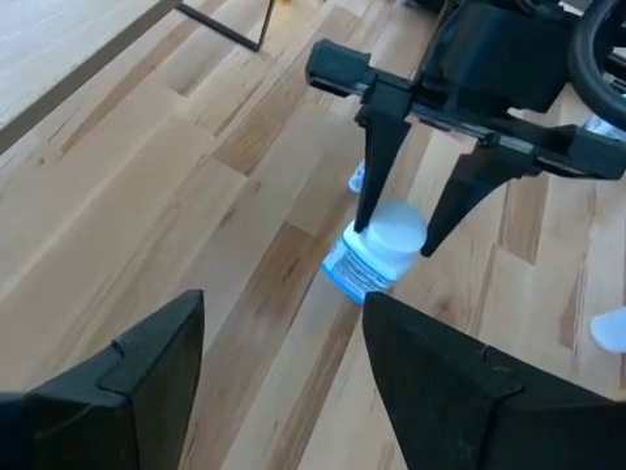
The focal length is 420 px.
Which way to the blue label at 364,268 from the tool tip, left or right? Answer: right
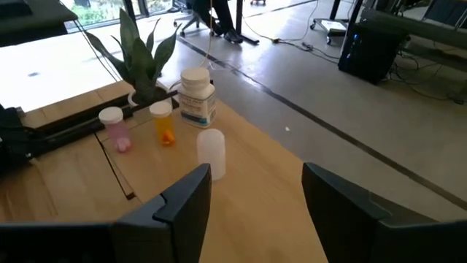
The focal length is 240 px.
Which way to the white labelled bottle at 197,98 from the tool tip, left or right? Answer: left
